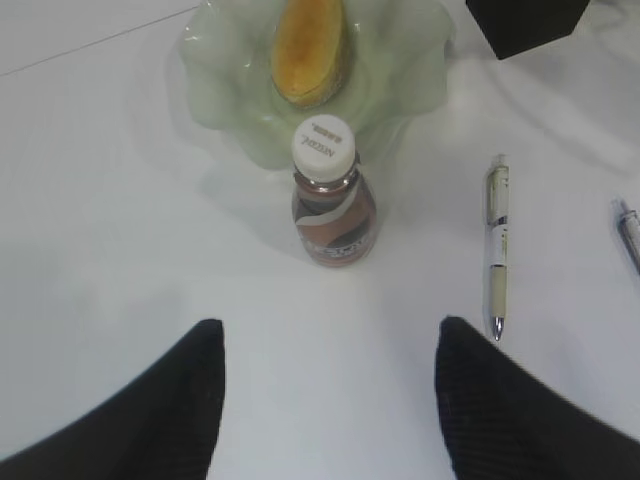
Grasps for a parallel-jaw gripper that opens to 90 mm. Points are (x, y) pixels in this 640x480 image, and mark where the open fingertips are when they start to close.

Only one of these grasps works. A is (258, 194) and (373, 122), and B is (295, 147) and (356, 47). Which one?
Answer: A

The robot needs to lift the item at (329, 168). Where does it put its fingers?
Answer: [[277, 190], [378, 175]]

